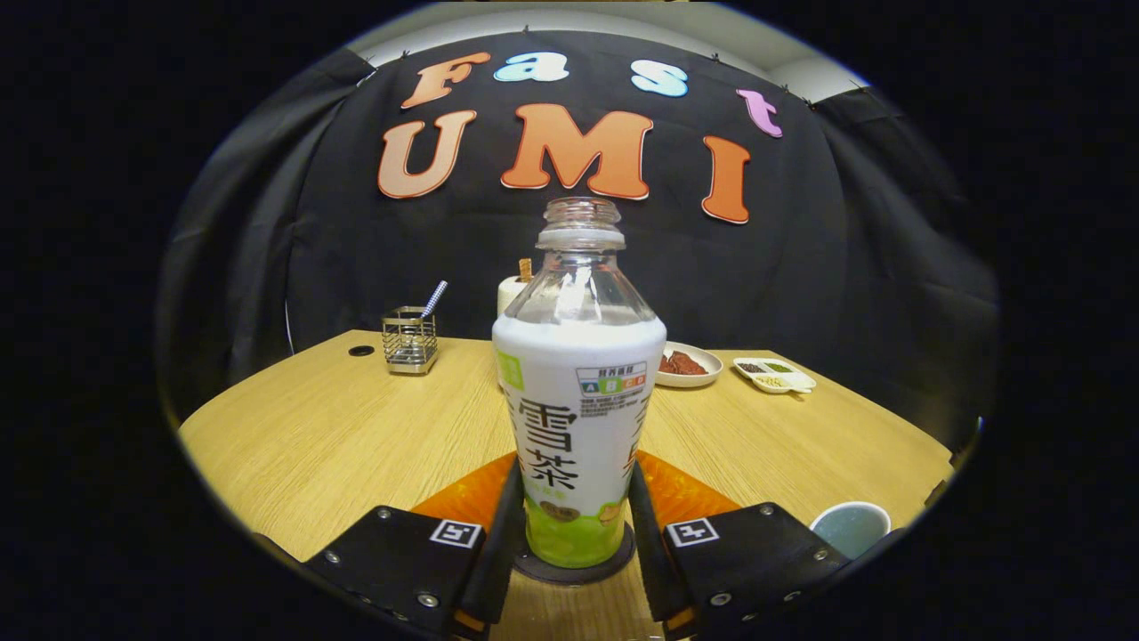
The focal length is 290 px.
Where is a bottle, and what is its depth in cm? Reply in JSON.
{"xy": [577, 418], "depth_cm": 8.3}
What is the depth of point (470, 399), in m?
0.357
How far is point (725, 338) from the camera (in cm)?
76.3
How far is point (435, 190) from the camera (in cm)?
57.6
